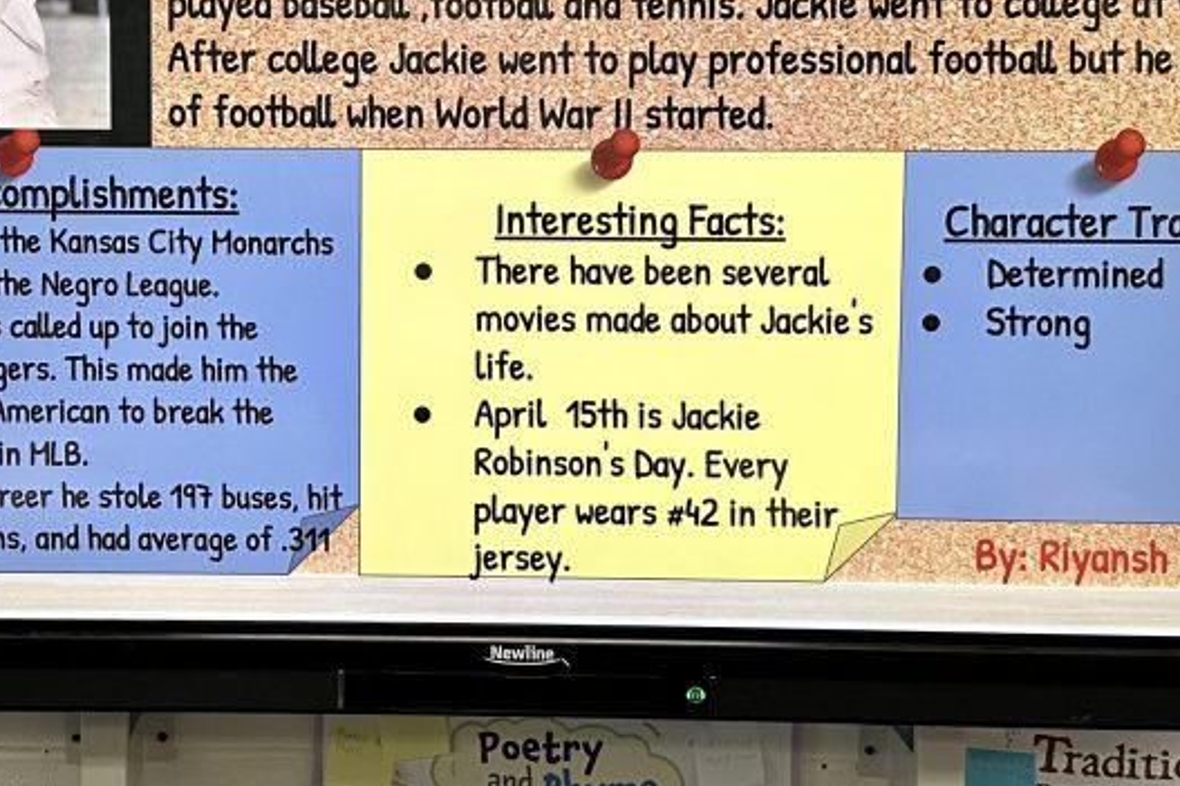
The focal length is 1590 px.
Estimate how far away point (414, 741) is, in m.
1.70
